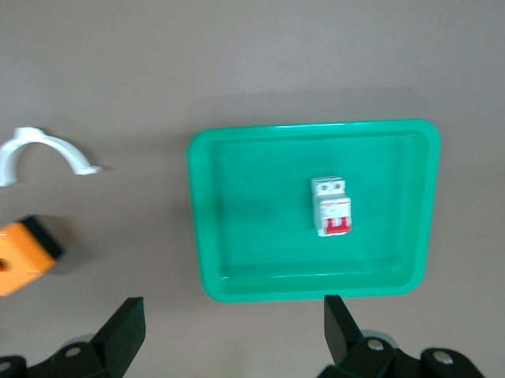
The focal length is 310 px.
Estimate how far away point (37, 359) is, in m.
0.540
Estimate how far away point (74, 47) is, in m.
0.389
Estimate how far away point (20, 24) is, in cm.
38.1
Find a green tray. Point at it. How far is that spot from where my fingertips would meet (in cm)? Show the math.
Where the fingertips would meet: at (234, 301), depth: about 16.4 cm
Green tray: at (262, 251), depth: about 47.6 cm
Ahead = object depth - fingertip depth = 47.6 - 16.4 = 31.2 cm
Right of the fingertips: about 2.3 cm
Down from the fingertips: about 3.6 cm
Total distance = sqrt(ahead^2 + right^2 + down^2) = sqrt(31.2^2 + 2.3^2 + 3.6^2) = 31.5 cm
